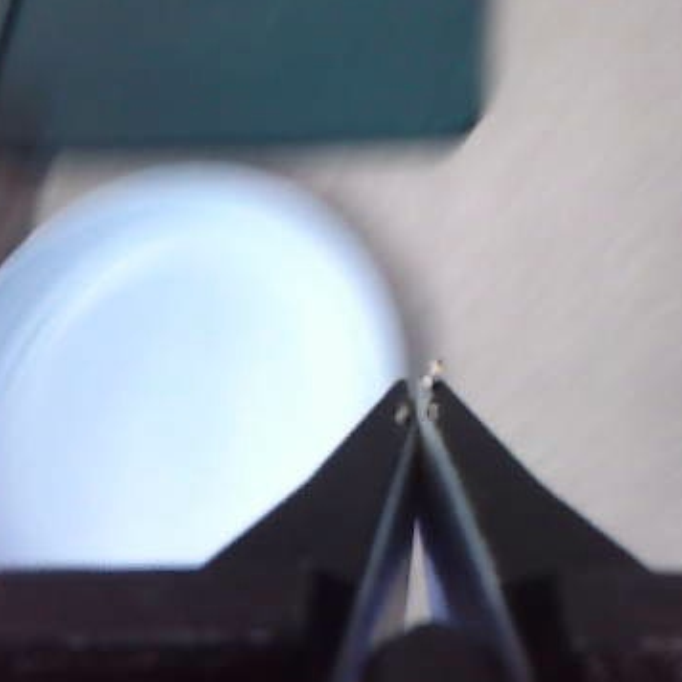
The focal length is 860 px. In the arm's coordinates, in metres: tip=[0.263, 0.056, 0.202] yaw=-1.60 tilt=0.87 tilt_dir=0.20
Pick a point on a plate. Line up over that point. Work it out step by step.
Plate: pixel (181, 343)
Going straight down, the gripper lands at: (566, 572)
Error right in the picture ≈ -0.154 m
Error up in the picture ≈ 0.093 m
Picture right, in the arm's axes = (cos(yaw), sin(yaw)) = (cos(-1.60), sin(-1.60)) = (-0.029, -1.000)
Picture up, in the arm's axes = (-sin(yaw), cos(yaw)) = (1.000, -0.029)
Move = error right × picture right + error up × picture up = -0.154 × (-0.029, -1.000) + 0.093 × (1.000, -0.029) = (0.097, 0.151) m
New position = tip + move = (0.263, 0.056) + (0.097, 0.151) = (0.360, 0.207) m
Distance to move = √(0.097² + 0.151²) = 0.179 m
Lined up before the move (within 0.02 m)? 0.179 ≥ 0.02, so no
